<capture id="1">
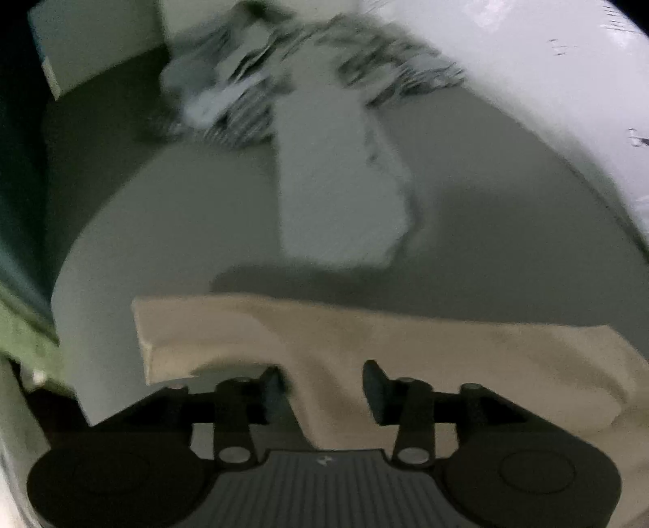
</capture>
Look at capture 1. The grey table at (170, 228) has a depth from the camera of 0.27 metres.
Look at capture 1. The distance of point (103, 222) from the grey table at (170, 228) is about 0.10 metres.
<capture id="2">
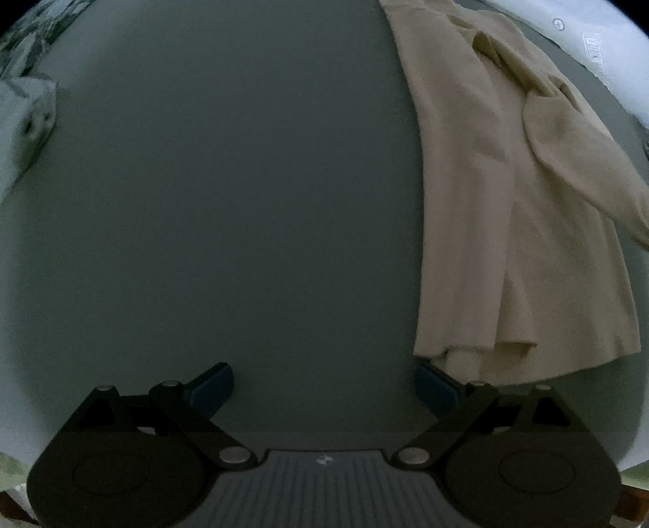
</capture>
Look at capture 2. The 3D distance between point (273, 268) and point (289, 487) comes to 0.14 metres.
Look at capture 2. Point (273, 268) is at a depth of 0.18 metres.
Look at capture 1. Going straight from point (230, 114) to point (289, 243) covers 0.21 metres.
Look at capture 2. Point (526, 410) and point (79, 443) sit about 0.13 metres from each other.
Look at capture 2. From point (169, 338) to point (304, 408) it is 0.09 metres.
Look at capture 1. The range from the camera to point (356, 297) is 0.24 metres.
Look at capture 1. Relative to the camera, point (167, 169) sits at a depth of 0.32 metres.
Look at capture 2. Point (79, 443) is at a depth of 0.05 metres.
